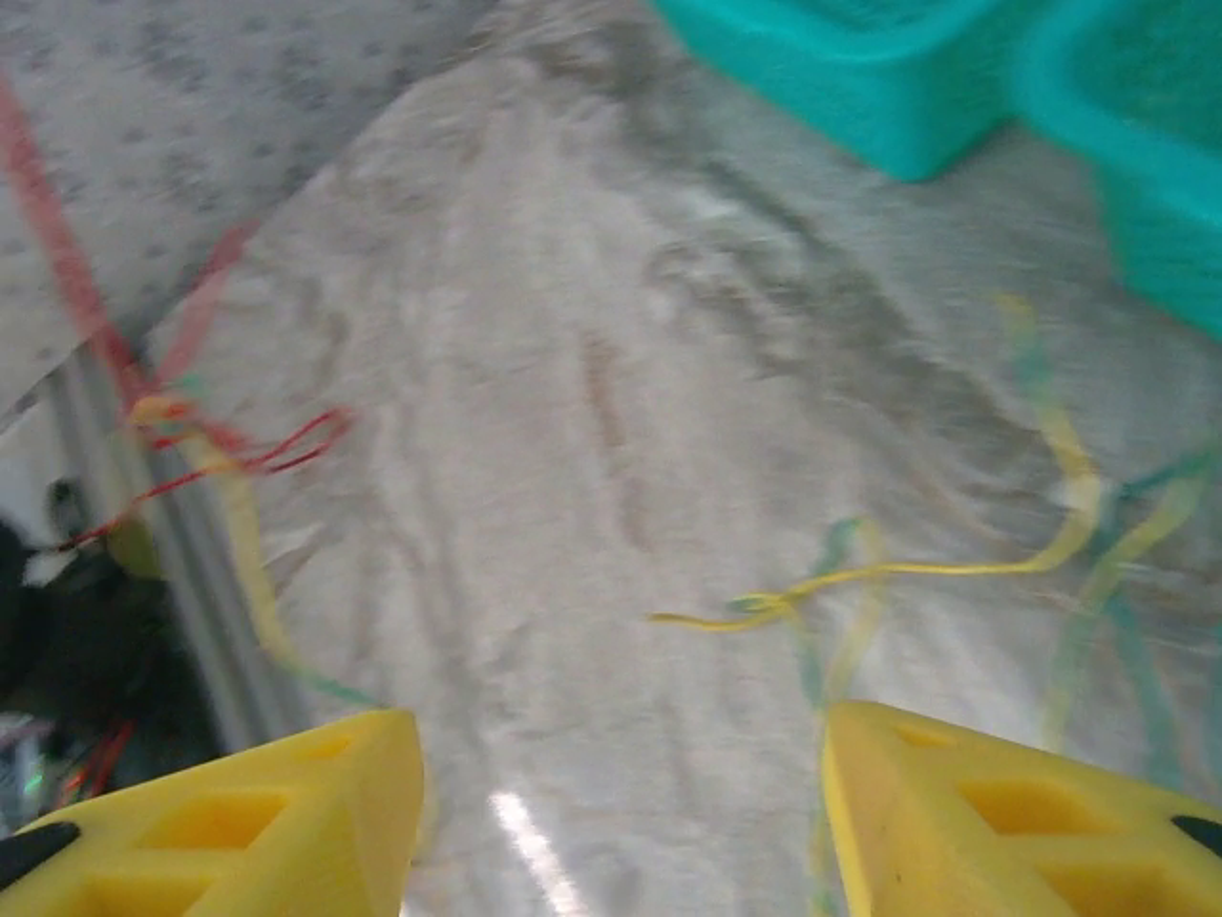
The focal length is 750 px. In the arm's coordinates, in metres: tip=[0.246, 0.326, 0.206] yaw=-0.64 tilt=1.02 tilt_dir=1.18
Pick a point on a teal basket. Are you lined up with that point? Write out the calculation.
Teal basket: pixel (902, 81)
Spot straight below the gripper: (836, 831)
Error right in the image ≈ 0.074 m
Error up in the image ≈ 0.224 m
Image right, in the arm's axes = (cos(yaw), sin(yaw)) = (cos(-0.64), sin(-0.64)) = (0.802, -0.597)
Image up, in the arm's axes = (-sin(yaw), cos(yaw)) = (0.597, 0.802)
Move = error right × image right + error up × image up = 0.074 × (0.802, -0.597) + 0.224 × (0.597, 0.802) = (0.193, 0.135) m
New position = tip + move = (0.246, 0.326) + (0.193, 0.135) = (0.439, 0.461) m
Length of the move = √(0.193² + 0.135²) = 0.236 m
Lined up (within 0.02 m)? 0.236 ≥ 0.02, so no
